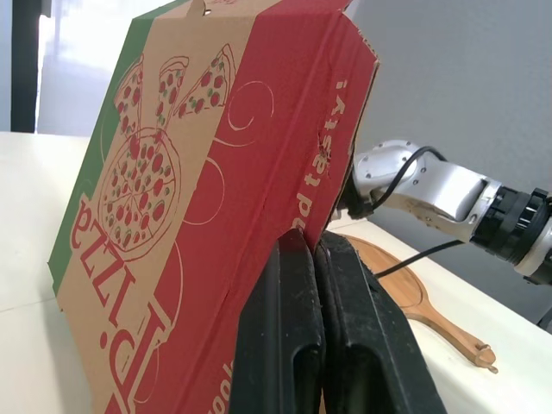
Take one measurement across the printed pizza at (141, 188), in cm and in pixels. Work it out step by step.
Real size ≈ 7.2 cm
Opposite edges: (119, 249), (163, 131)
Size in pixels = sqrt((163 - 119)^2 + (249 - 131)^2) = 126 px
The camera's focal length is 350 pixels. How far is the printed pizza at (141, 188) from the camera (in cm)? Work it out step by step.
Depth = focal length * real size / size in pixels = 350 * 7.2 / 126 = 20.0 cm
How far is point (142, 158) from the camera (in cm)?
19.8
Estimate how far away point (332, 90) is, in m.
0.107
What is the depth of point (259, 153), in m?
0.128
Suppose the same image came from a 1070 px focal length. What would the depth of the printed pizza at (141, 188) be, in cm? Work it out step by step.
Depth = focal length * real size / size in pixels = 1070 * 7.2 / 126 = 61.1 cm
